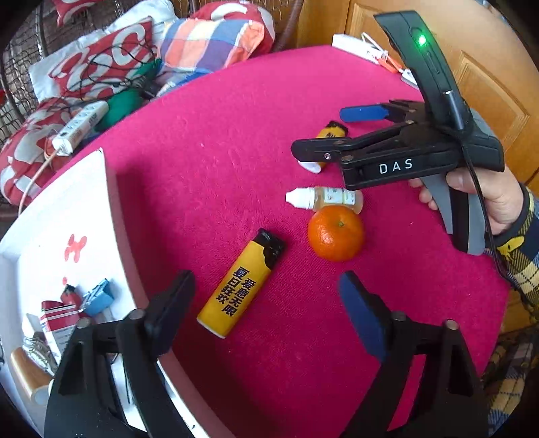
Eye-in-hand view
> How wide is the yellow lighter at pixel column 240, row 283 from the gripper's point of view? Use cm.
About 2.4 cm
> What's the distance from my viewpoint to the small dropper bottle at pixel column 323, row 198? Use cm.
About 15.3 cm
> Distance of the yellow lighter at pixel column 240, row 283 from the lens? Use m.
About 0.129 m
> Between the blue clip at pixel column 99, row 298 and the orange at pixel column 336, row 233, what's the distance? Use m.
About 0.182 m
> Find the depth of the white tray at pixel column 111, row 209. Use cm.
About 12.3 cm
